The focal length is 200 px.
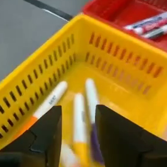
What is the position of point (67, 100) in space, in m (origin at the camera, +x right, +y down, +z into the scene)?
(-0.017, 0.017, 0.201)

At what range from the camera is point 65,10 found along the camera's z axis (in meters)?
1.656

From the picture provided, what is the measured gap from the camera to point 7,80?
0.146 m

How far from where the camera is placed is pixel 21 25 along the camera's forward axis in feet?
4.946

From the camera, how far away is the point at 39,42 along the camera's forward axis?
1.416 meters

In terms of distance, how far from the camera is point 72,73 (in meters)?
0.220

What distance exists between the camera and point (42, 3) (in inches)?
66.51

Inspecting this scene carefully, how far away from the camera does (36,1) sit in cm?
170.1

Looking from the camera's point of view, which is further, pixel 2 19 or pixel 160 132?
pixel 2 19

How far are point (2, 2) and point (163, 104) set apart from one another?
1.852m

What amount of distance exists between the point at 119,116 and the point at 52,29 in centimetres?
150.9

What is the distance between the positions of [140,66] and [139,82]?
0.019 metres

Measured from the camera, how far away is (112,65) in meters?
0.208

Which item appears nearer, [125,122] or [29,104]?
[125,122]

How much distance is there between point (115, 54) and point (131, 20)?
0.107 metres

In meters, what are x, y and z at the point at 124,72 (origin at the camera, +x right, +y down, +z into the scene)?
(0.041, -0.011, 0.204)

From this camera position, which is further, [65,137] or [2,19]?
[2,19]

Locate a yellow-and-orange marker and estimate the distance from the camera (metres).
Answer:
(76, 142), 0.168 metres
